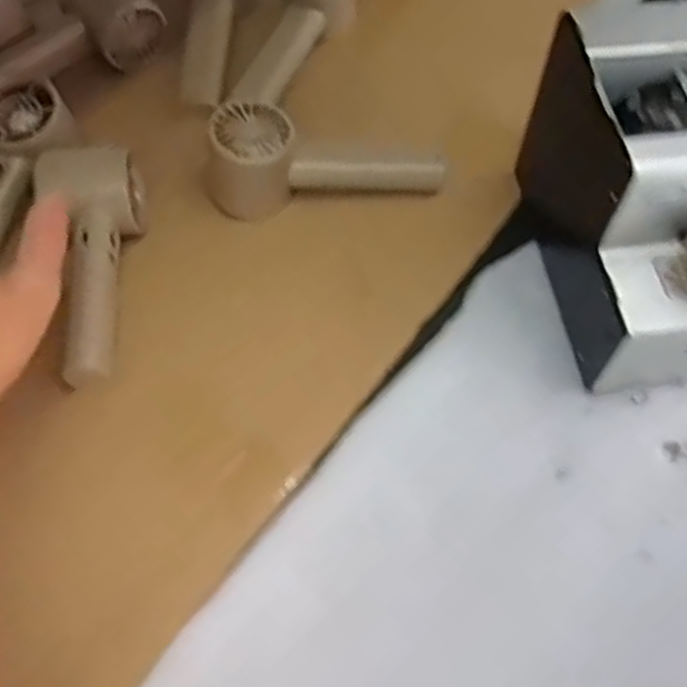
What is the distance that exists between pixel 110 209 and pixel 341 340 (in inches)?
6.43

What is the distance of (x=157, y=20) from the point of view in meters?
0.556

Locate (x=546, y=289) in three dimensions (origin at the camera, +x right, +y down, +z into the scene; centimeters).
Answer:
(13.6, -3.6, 49.3)

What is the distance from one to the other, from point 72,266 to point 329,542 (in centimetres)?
22.1

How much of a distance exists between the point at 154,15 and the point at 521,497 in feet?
1.398

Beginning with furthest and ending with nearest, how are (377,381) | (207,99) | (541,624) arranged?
(207,99)
(377,381)
(541,624)

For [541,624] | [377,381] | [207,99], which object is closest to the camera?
[541,624]

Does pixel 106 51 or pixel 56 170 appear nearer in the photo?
pixel 56 170

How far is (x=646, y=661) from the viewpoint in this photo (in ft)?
1.323

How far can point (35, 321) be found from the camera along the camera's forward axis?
35.8 centimetres

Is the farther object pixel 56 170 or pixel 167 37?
pixel 167 37

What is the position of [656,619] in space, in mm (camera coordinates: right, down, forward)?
(173, 152, 406)

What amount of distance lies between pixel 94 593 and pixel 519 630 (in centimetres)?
23.2

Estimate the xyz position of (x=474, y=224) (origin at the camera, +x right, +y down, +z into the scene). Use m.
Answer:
(0.089, -0.081, 0.500)

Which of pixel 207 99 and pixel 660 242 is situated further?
pixel 207 99

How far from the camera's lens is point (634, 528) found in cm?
41.4

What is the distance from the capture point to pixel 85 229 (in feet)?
1.518

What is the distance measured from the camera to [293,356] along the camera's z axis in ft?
1.500

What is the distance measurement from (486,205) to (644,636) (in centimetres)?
28.2

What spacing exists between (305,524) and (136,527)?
0.097 metres

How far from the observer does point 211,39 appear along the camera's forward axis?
1.811 ft

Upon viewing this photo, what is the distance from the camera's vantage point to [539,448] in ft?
1.445

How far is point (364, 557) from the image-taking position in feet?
1.396
